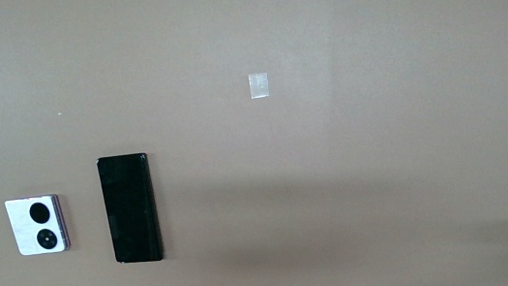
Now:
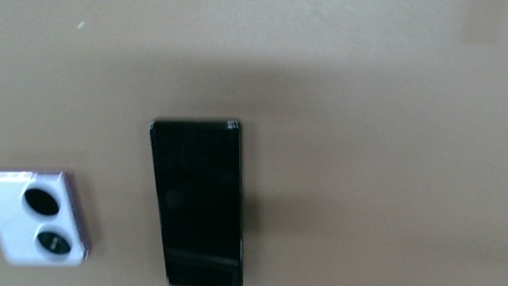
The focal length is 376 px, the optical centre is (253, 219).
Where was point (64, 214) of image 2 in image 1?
[52, 220]
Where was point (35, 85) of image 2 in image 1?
[37, 147]
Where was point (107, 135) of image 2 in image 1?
[75, 170]
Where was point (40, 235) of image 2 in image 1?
[39, 233]
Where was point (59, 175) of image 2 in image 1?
[49, 196]
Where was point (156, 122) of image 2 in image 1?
[99, 158]
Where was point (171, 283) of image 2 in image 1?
[118, 259]
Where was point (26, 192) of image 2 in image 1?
[31, 208]
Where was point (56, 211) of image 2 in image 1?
[48, 218]
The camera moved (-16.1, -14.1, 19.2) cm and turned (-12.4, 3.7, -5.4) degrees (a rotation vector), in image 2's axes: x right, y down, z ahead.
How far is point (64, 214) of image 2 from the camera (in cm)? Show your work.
In image 1: (52, 220)
Lens distortion: small
Corrected for the turn = (52, 220) rotated by (12.4, -3.7, 5.4) degrees = (18, 114)
Disparity in y = 114 - 214 = -100 px
Pixels from centre = 114 - 219 = -105 px
Depth = (focal length × move down - pixels from centre × move ahead) / disparity = (376 × (-14.1) - (-105) × 19.2) / (-100) = (-5301.6 - (-2016)) / (-100) = -3285.6 / (-100) = 32.9 cm
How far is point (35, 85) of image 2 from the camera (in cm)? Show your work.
In image 1: (37, 147)
Lens distortion: small
Corrected for the turn = (37, 147) rotated by (12.4, -3.7, 5.4) degrees = (-2, 28)
Disparity in y = 28 - 85 = -57 px
Pixels from centre = 28 - 219 = -191 px
Depth = (focal length × move down - pixels from centre × move ahead) / disparity = (376 × (-14.1) - (-191) × 19.2) / (-57) = (-5301.6 - (-3667.2)) / (-57) = -1634.4 / (-57) = 28.7 cm
